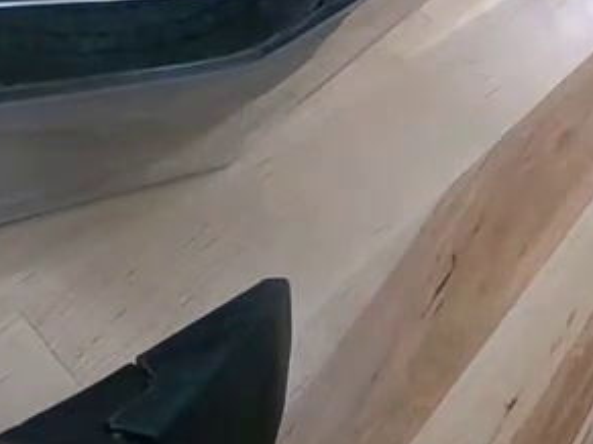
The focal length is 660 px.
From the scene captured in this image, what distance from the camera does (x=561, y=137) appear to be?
0.253m

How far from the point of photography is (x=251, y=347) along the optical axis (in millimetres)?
86

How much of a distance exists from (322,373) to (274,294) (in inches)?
3.09

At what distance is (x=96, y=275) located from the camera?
159 millimetres

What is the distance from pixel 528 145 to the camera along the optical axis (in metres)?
0.243

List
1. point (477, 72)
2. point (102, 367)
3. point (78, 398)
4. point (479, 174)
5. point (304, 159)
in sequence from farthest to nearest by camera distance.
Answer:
point (477, 72), point (479, 174), point (304, 159), point (102, 367), point (78, 398)

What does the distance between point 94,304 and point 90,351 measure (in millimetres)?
10

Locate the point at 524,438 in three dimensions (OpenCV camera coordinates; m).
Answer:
(0.068, 0.065, 0.191)

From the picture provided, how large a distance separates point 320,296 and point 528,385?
0.075 metres

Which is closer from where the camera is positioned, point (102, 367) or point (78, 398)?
point (78, 398)

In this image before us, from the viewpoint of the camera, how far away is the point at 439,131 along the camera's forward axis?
225mm

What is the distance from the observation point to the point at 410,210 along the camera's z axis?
20.7cm

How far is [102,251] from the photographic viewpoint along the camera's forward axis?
0.533 ft

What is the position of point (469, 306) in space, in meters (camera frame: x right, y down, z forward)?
(0.054, 0.027, 0.202)

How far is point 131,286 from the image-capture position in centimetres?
16.2

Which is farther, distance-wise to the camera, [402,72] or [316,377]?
[402,72]

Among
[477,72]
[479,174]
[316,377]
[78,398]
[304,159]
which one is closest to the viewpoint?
[78,398]

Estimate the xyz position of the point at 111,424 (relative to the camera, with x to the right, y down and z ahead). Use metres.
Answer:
(-0.017, 0.019, 0.065)

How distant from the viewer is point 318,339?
0.177m

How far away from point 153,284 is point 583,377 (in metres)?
0.142

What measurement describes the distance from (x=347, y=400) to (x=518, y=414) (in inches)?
2.30

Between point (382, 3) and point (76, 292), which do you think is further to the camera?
point (382, 3)

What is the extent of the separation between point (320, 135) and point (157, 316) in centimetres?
7.5
